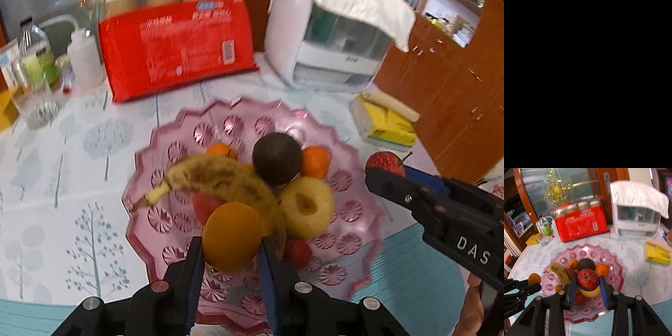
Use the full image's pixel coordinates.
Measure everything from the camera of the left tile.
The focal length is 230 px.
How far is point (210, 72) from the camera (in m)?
0.39
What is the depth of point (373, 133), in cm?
35.4
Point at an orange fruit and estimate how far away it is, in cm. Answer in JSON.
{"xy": [232, 236], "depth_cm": 10.4}
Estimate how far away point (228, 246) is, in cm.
10.3
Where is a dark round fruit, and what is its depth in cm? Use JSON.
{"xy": [277, 159], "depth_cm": 23.2}
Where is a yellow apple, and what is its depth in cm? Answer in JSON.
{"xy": [307, 208], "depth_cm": 22.7}
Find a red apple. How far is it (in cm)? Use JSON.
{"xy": [383, 161], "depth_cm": 13.8}
